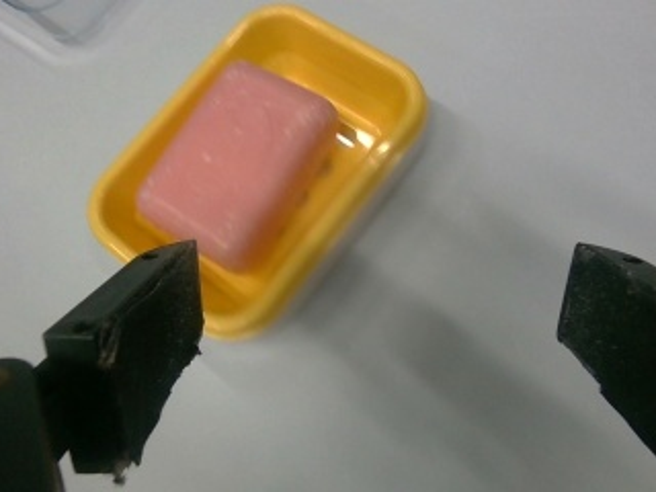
d(the point at column 294, row 111, the point at column 636, row 203) (cm): 14.8
depth reading for the point at column 620, row 447 (cm): 16.2
the point at column 236, row 130 depth estimate (cm): 17.2
line length the point at column 19, row 222 to the point at column 236, row 130 (cm): 13.4
